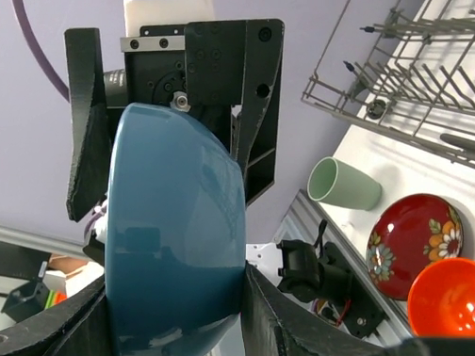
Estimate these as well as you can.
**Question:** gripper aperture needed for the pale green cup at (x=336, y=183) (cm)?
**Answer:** The real-world width of the pale green cup at (x=336, y=183) is close to 6.8 cm.

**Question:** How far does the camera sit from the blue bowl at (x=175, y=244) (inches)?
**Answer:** The camera is separated from the blue bowl at (x=175, y=244) by 4.6 in.

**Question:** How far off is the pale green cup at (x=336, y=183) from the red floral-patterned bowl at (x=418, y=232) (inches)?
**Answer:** The vector from the red floral-patterned bowl at (x=418, y=232) to the pale green cup at (x=336, y=183) has a length of 5.5 in.

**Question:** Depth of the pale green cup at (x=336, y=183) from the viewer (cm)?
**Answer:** From where the picture was taken, the pale green cup at (x=336, y=183) is about 59.5 cm away.

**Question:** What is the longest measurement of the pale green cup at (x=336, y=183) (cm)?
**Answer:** Judging from the image, the pale green cup at (x=336, y=183) is about 12.1 cm long.

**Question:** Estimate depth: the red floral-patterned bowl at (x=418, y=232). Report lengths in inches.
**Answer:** The red floral-patterned bowl at (x=418, y=232) appears at a camera distance of 21.0 in.

